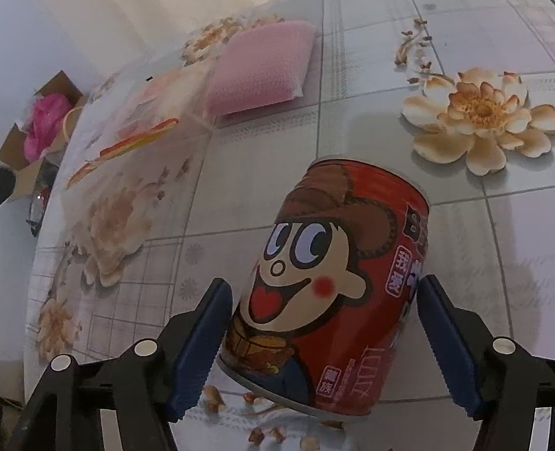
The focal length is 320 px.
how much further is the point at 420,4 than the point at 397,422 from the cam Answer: 10.5 centimetres
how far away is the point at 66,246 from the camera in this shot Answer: 27.5 centimetres
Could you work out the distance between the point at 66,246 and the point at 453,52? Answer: 38.5 centimetres
